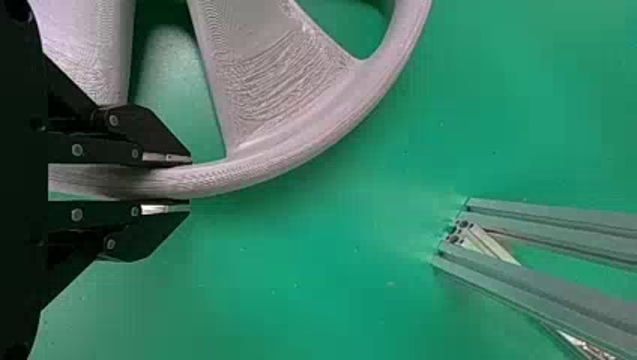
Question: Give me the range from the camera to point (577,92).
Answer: 28 cm

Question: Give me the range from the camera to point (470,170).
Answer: 25 cm

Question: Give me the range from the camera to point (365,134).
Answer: 22 cm

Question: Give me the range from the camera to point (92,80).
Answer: 15 cm

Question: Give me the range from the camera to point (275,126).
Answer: 17 cm

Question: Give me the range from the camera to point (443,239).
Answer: 25 cm

